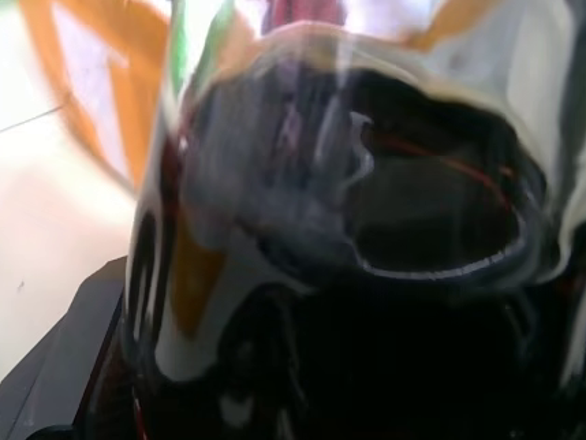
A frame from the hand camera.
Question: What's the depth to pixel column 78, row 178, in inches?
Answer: Estimated at 9.7 in.

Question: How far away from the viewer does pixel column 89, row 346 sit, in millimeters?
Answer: Somewhere near 64 mm.

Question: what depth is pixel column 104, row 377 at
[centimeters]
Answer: The camera is 6.1 cm from pixel column 104, row 377.

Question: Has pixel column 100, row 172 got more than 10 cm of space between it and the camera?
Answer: Yes

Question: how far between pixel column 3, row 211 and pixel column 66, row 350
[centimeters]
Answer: They're about 19.0 cm apart.

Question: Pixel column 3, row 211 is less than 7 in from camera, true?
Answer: No

